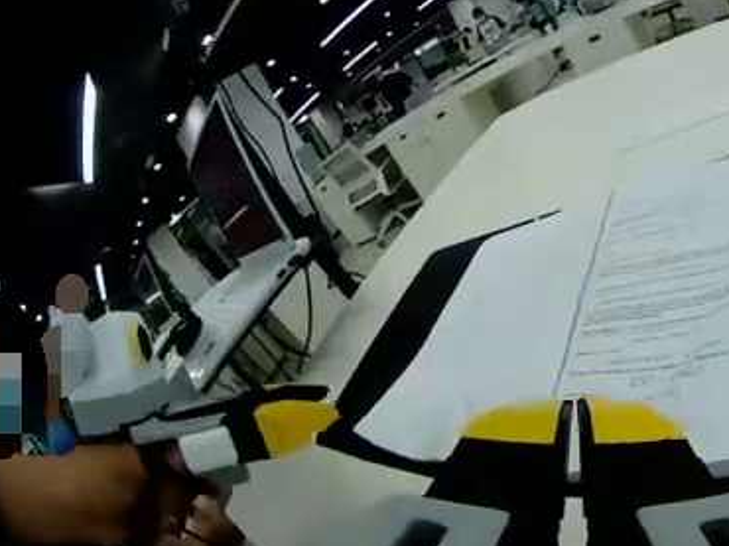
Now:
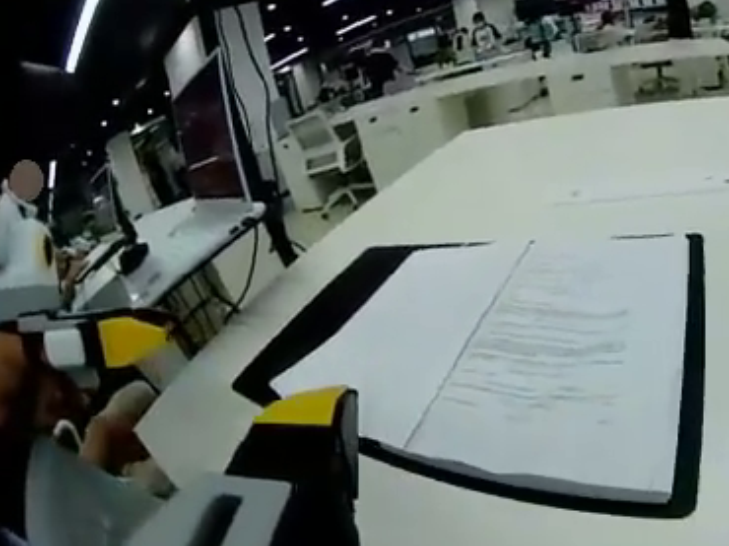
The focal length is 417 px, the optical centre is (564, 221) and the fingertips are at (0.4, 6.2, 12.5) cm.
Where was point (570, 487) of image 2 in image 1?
out of view
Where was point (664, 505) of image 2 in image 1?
out of view
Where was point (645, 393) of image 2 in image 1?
out of view
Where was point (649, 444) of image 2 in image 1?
out of view
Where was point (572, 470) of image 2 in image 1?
out of view
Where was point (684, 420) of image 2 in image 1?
out of view
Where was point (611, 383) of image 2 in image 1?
out of view
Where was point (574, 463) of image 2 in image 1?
out of view
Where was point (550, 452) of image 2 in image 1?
[718, 427]
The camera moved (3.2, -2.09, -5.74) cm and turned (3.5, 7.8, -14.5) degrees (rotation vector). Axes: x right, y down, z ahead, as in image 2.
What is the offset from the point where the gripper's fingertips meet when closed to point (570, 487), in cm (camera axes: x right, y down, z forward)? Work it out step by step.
Same point in image 1: out of view, so can't triangulate
Depth ≈ 21.4 cm
Right of the camera ≈ 0.4 cm
Down from the camera ≈ 16.0 cm
Offset = (right, down, depth) - fingertips = (0.4, 16.0, 21.4) - (0.4, 6.2, 12.5) = (0.0, 9.8, 8.9) cm
Between the fingers? no
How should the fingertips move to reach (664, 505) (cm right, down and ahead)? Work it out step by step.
Same point in image 1: out of view, so can't triangulate
Depth ≈ 19.5 cm
Right of the camera ≈ 5.8 cm
Down from the camera ≈ 16.4 cm
Offset = (right, down, depth) - fingertips = (5.8, 16.4, 19.5) - (0.4, 6.2, 12.5) = (5.4, 10.2, 7.0) cm
Between the fingers? no
